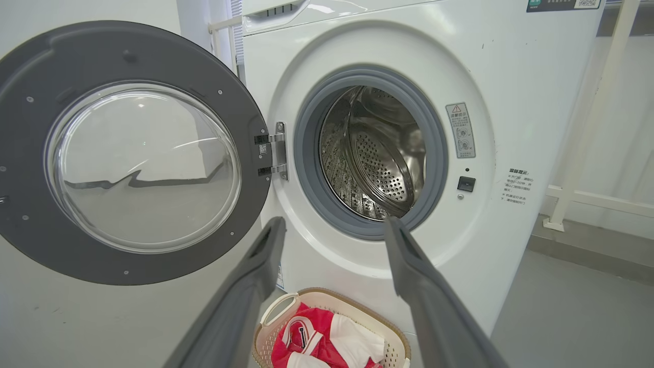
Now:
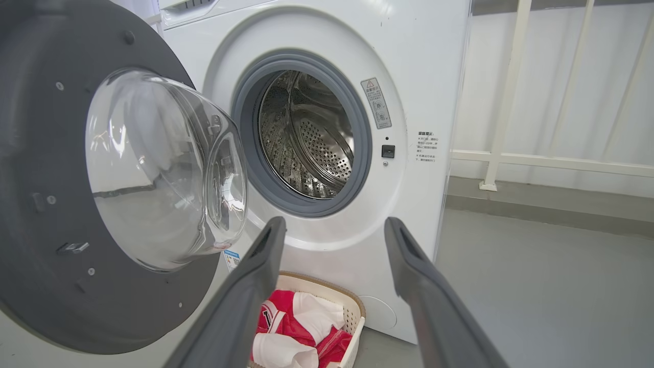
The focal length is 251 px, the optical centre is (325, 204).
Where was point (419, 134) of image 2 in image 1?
[510, 171]
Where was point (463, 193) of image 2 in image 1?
hidden
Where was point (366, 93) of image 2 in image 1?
[450, 118]
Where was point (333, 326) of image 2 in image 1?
[370, 358]
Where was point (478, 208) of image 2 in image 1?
[539, 248]
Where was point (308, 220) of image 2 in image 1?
[358, 241]
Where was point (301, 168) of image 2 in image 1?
[352, 182]
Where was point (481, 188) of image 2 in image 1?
[545, 226]
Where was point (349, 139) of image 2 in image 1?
[408, 158]
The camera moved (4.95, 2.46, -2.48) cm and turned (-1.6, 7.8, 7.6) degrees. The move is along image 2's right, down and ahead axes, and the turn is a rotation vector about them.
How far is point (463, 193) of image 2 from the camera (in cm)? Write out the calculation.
Match in image 1: hidden, so can't triangulate
Depth ≈ 118.4 cm
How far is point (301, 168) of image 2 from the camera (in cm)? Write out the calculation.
Match in image 1: (352, 182)
Lens distortion: small
Without the rotation = (352, 182) rotated by (1.6, -7.8, -7.6) degrees = (314, 174)
Parallax in x = 314 - 301 = 13 px
Pixels from centre = 314 - 325 = -11 px
Depth = (focal length · move right - pixels from centre · move ahead) / parallax = (251 · 4.95 - (-11) · (-2.48)) / 13 = (1242.45 - 27.28) / 13 = 1215.17 / 13 = 93.5 cm
